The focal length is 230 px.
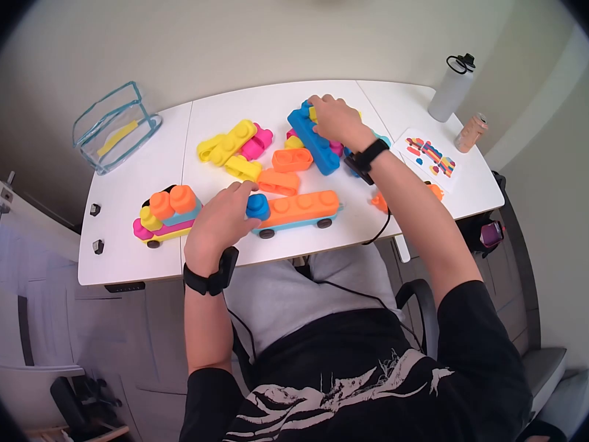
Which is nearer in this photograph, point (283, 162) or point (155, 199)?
point (155, 199)

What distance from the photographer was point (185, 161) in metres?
0.553

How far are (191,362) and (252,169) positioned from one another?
0.419 meters

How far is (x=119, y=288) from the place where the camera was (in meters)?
0.448

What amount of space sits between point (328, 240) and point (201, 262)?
273 millimetres

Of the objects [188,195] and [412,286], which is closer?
[188,195]

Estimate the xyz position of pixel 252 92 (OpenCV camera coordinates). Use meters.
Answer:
(-0.146, -0.439, 0.675)

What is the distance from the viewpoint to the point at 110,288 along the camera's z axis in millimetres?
449

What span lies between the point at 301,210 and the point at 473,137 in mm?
615

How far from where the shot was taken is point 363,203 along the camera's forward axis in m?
0.501

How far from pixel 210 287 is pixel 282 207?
19.9cm

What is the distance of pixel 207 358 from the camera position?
30.6 cm

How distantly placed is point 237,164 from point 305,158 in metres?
0.160

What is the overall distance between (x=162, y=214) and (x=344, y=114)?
14.65 inches

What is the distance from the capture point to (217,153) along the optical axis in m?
0.495

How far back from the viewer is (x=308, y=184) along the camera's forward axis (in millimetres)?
523

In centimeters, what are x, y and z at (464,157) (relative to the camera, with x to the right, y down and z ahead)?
(57.6, -22.0, 58.4)

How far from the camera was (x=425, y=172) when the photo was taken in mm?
551

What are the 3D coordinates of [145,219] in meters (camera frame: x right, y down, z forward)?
(-0.296, -0.003, 0.377)

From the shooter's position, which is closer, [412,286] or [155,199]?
[155,199]

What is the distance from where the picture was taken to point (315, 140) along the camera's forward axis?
0.503 m
